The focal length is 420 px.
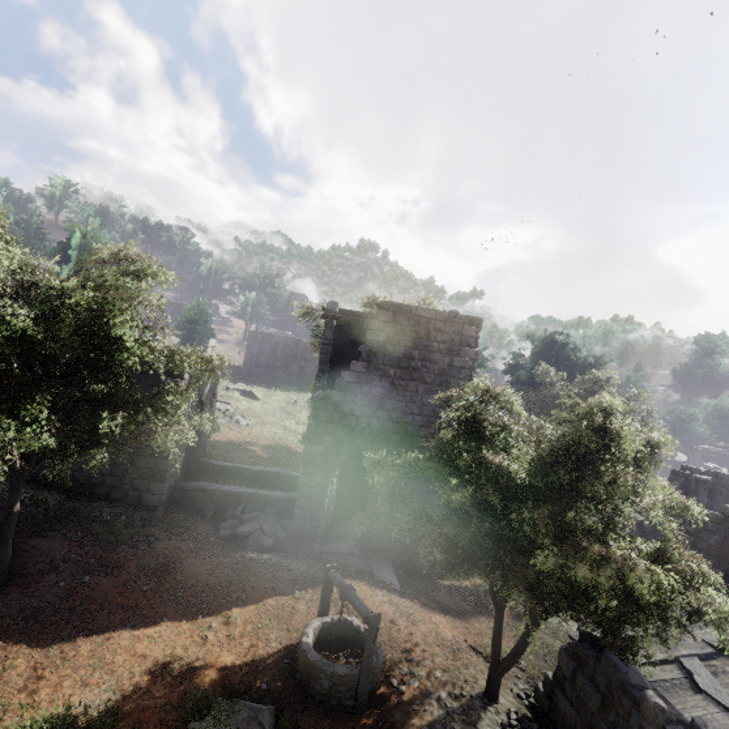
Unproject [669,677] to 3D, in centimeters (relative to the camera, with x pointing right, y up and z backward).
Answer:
(718, -737, -975)

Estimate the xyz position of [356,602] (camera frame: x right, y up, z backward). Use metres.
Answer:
(-0.18, -5.38, -9.46)

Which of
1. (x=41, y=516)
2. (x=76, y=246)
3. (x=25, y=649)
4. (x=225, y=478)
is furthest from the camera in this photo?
(x=76, y=246)

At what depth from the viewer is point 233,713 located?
25.8 ft

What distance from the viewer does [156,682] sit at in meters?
8.37

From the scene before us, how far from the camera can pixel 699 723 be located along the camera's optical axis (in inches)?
263

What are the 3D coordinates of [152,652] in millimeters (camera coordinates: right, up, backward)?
(-4506, -6140, -9029)

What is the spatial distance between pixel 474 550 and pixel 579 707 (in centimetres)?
393

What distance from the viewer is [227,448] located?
2387 centimetres

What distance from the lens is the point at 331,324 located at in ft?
64.7

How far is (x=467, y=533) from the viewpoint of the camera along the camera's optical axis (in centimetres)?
855

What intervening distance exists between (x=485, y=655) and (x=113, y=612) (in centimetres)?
990

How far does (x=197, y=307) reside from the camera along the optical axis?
37.3 metres

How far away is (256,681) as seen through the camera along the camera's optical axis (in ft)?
29.9

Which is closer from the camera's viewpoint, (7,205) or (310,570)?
(310,570)

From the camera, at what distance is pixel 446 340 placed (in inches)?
638

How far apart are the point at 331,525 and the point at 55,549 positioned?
9.95 meters

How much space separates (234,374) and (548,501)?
142 ft

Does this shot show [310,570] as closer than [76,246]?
Yes

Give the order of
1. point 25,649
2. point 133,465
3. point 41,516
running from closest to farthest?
point 25,649, point 41,516, point 133,465

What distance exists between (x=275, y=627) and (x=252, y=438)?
56.0 ft

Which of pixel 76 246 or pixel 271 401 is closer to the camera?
pixel 76 246

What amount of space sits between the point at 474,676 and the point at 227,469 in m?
13.2
